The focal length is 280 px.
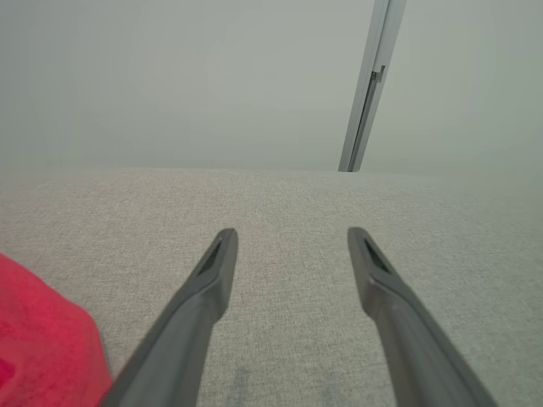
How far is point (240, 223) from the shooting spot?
27.1cm

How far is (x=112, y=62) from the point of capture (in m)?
0.580

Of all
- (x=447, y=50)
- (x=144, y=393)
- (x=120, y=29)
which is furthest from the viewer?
(x=447, y=50)

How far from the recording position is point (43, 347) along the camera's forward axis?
0.413ft

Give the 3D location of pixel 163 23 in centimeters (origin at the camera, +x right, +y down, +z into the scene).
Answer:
(-20.6, -34.4, 55.5)

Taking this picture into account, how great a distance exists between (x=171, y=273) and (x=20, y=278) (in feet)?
0.276

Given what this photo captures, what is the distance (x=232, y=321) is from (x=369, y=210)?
0.200 m

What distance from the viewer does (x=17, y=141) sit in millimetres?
635

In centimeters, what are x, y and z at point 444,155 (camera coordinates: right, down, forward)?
(50.1, -14.1, 75.9)

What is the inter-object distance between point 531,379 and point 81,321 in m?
0.269

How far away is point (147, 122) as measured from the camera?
0.644m

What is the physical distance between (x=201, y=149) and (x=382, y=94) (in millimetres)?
459

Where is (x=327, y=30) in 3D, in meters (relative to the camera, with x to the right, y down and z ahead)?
(0.118, -0.363, 0.582)

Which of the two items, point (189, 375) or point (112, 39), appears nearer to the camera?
point (189, 375)

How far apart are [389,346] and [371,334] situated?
12.3 centimetres

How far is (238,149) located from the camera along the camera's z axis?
694mm

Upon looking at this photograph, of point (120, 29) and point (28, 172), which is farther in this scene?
point (120, 29)

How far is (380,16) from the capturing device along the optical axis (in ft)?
1.890

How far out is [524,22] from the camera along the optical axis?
23.23 inches

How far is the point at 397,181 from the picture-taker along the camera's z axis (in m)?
0.405

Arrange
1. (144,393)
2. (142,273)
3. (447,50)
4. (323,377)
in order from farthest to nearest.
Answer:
(447,50)
(142,273)
(323,377)
(144,393)

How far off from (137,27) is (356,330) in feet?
2.118

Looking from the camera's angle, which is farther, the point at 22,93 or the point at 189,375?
the point at 22,93
